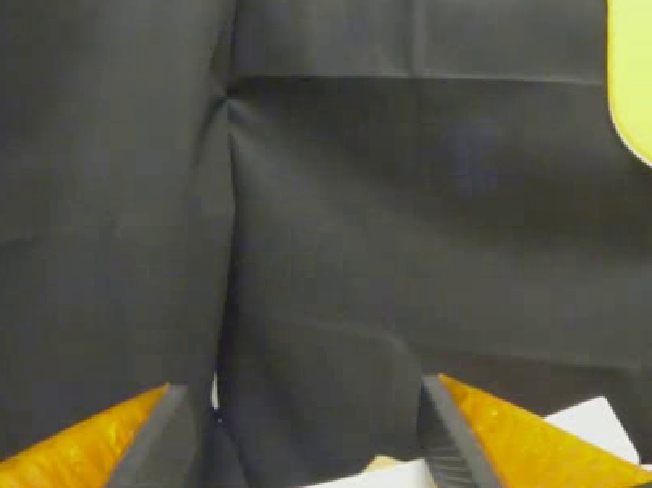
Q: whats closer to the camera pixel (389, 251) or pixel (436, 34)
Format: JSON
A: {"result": "pixel (436, 34)"}
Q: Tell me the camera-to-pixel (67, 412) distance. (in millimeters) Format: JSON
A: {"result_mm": 546}
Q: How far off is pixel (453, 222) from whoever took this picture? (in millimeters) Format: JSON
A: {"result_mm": 543}
